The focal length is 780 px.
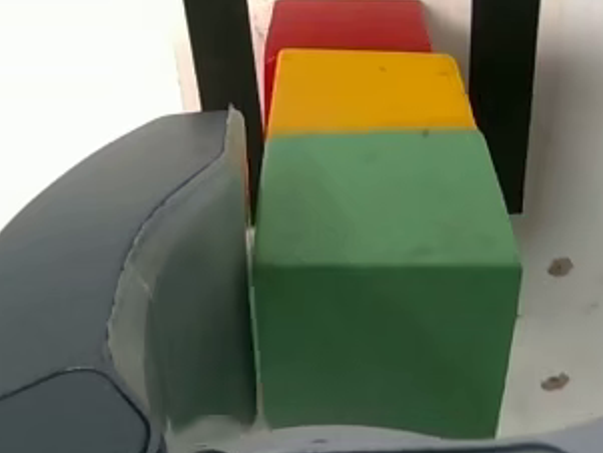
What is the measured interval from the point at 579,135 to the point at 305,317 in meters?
0.150

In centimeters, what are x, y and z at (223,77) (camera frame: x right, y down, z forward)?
(-2.3, -4.4, 22.9)

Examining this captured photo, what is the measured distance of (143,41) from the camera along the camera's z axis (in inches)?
8.77

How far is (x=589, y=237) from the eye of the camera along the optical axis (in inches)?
10.26

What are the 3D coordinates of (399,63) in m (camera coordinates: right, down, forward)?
(0.021, -0.035, 0.170)

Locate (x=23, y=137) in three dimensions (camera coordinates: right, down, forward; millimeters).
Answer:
(-89, -29, 243)

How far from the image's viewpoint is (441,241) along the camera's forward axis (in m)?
0.119

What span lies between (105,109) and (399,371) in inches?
5.84

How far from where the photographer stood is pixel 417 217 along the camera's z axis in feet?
0.404

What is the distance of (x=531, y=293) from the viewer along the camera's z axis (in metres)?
0.276

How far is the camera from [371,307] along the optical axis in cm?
11.8

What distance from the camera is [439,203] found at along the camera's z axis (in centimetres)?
12.6

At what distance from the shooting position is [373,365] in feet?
0.402

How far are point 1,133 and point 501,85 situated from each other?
15.5 centimetres

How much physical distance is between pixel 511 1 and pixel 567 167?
0.191 feet

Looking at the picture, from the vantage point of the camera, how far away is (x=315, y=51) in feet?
0.578
